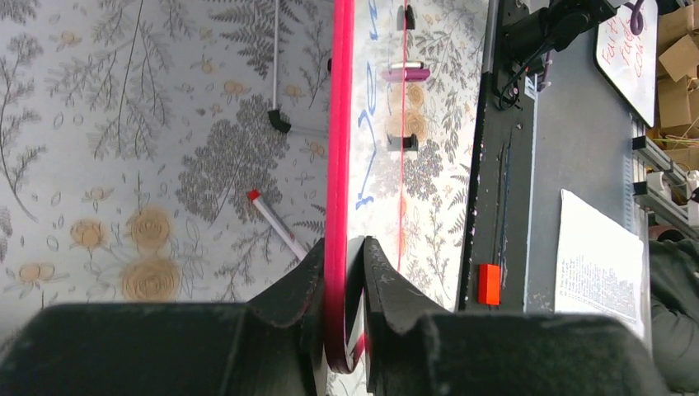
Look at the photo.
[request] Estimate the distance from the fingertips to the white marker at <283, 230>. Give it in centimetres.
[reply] Estimated at 18.3 cm.
